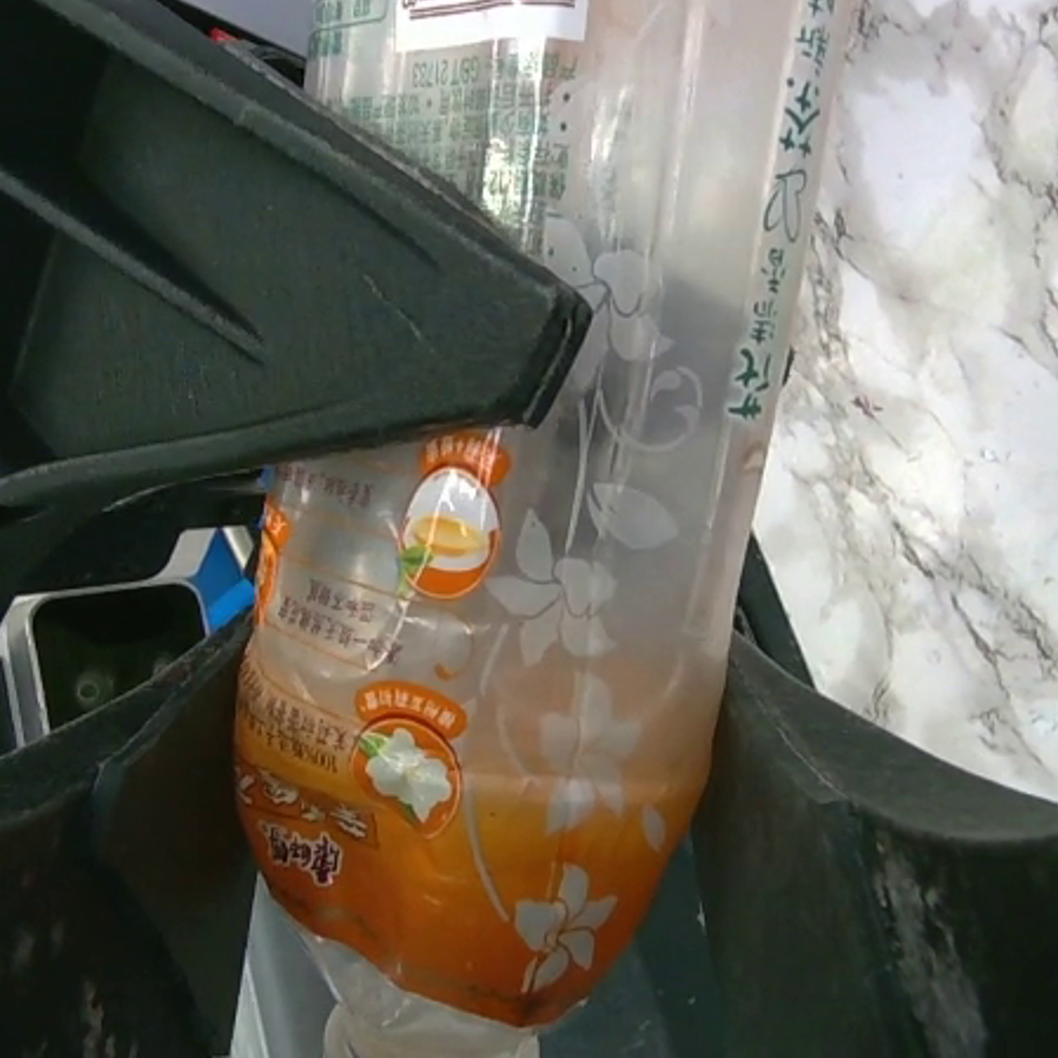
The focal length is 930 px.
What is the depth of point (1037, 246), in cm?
38.5
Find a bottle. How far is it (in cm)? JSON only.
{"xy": [488, 656], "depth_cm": 9.6}
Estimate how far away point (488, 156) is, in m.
0.090
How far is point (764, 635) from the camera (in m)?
0.460
